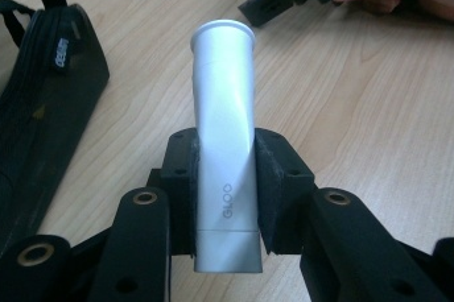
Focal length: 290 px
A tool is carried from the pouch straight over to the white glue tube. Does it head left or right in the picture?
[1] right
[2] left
1

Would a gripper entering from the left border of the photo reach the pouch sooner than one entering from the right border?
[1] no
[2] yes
2

